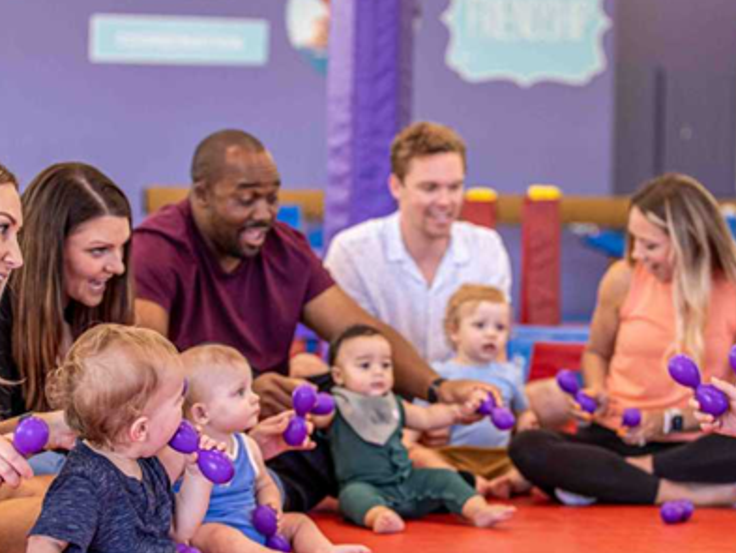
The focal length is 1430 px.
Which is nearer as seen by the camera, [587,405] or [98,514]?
[98,514]

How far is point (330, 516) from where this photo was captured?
156 inches

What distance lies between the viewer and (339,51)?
508 centimetres

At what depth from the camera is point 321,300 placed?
4139 mm

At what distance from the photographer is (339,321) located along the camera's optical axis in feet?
13.5

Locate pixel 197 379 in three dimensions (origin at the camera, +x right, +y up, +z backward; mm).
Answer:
(-367, -222, -3056)

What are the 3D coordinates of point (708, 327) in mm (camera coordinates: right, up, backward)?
(1000, -149, -4202)

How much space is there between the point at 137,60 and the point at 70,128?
2.02 feet

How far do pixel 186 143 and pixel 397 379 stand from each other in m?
5.38

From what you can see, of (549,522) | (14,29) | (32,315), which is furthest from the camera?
(14,29)

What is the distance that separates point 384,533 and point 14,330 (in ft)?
3.76

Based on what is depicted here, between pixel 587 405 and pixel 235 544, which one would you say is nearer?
pixel 235 544

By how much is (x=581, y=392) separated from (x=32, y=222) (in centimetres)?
184

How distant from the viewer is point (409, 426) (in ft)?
13.0

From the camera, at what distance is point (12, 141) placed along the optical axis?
918 cm

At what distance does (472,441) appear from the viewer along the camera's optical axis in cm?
438

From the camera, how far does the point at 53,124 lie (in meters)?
9.18

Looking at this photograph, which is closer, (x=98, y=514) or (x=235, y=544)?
(x=98, y=514)

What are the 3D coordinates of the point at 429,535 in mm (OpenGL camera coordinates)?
(159, -663, -3643)

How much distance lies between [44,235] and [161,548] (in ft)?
2.78

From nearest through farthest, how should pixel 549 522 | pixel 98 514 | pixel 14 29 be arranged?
pixel 98 514 < pixel 549 522 < pixel 14 29

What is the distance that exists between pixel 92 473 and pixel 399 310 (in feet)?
7.27

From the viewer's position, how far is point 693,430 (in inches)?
167
